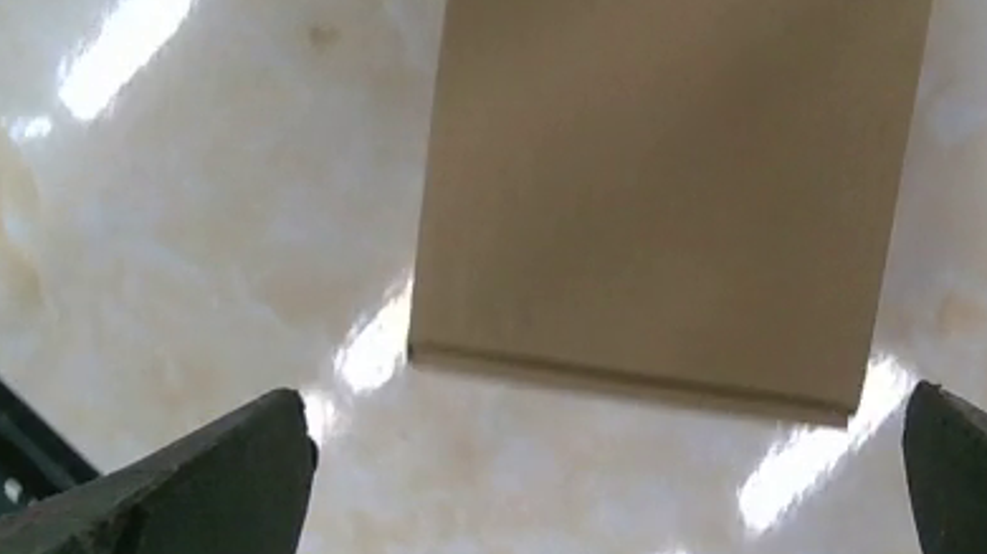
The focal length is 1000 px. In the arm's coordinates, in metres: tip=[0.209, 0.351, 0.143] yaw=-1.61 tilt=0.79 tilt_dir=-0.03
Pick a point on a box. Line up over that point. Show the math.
Box: at (682, 64)
Going straight down, the gripper lands at: (617, 343)
Gap right in the picture ~ 0.013 m
Gap up in the picture ~ 0.060 m
Picture right, in the arm's axes = (cos(yaw), sin(yaw)) = (cos(-1.61), sin(-1.61)) = (-0.039, -0.999)
Picture up, in the arm's axes = (-sin(yaw), cos(yaw)) = (0.999, -0.039)
Move = gap right * picture right + gap up * picture up = 0.013 * (-0.039, -0.999) + 0.060 * (0.999, -0.039) = (0.059, -0.015) m
New position = tip + move = (0.209, 0.351) + (0.059, -0.015) = (0.268, 0.336) m
Distance to move = sqrt(0.059**2 + (-0.015)**2) = 0.061 m
Already lined up (within 0.02 m)? 0.061 >= 0.02, so no
